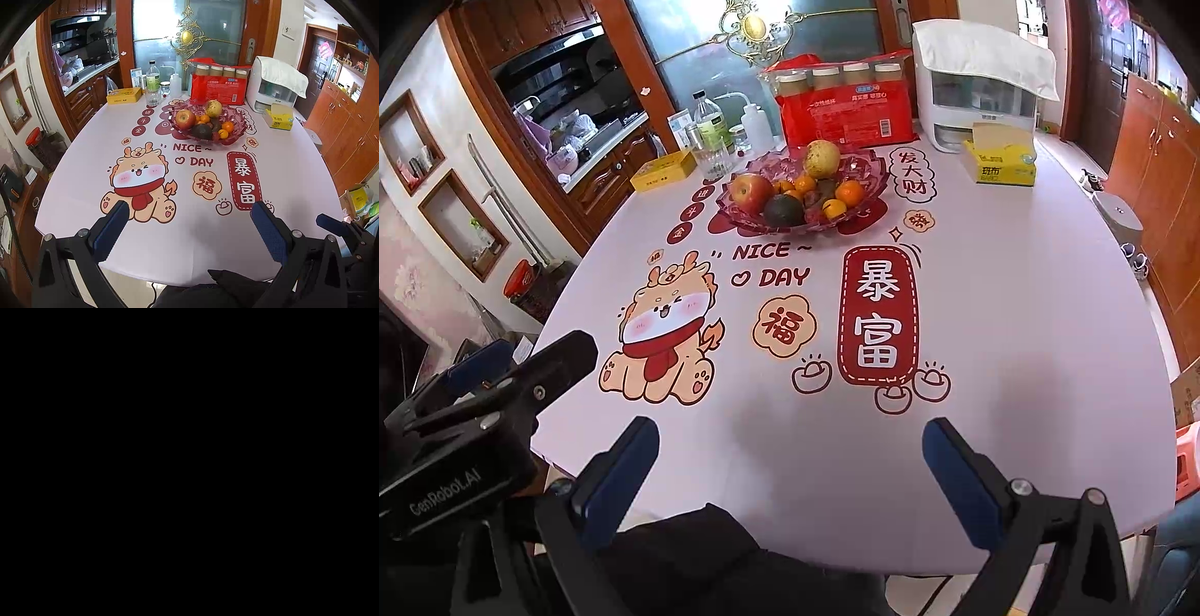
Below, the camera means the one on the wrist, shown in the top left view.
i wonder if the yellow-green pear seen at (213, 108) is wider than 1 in Yes
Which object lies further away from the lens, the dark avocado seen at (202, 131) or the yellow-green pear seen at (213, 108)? yellow-green pear
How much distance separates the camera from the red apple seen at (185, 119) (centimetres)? 45.7
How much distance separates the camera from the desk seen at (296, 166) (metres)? 0.455
